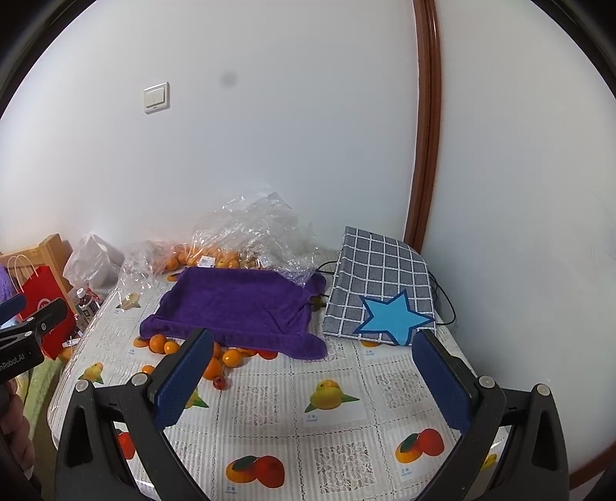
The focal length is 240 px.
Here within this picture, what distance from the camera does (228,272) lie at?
0.581m

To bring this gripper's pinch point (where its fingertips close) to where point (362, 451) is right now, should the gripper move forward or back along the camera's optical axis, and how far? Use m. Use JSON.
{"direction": "forward", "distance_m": 0.128}

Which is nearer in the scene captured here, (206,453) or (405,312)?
(206,453)

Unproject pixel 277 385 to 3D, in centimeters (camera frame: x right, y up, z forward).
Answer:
(-6.0, -20.7, 35.9)

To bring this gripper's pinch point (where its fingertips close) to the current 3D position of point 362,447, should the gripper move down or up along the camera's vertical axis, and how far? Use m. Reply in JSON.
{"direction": "down", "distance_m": 0.232}

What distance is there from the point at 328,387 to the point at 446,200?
56.8 centimetres

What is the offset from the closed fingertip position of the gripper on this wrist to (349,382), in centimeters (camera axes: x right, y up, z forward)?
(6.1, -16.9, 23.6)

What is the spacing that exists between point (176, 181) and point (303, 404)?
2.225ft

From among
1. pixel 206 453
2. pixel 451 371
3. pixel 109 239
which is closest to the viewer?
pixel 451 371

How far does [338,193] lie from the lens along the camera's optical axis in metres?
0.691

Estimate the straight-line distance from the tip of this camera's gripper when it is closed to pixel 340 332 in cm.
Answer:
33.1

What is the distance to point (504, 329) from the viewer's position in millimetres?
378

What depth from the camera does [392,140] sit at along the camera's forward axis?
2.025 ft

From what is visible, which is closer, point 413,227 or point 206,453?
point 206,453

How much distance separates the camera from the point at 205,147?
0.571m

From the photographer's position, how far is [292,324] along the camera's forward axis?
47.1 centimetres

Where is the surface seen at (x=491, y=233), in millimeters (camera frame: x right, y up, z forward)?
(402, 65, 419)

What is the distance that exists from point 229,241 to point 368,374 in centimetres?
50.8

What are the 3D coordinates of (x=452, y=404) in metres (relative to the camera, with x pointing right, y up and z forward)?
(0.053, -0.054, 0.066)

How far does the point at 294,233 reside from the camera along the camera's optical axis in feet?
1.890

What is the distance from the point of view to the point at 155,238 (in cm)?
68.8

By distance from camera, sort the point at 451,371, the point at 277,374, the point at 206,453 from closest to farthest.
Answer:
the point at 451,371 → the point at 206,453 → the point at 277,374

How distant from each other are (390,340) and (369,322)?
0.195ft

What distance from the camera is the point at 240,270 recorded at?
0.582 metres

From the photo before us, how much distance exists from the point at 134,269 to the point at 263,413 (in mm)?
522

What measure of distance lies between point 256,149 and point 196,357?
2.066 feet

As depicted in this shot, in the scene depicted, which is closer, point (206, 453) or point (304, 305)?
point (206, 453)
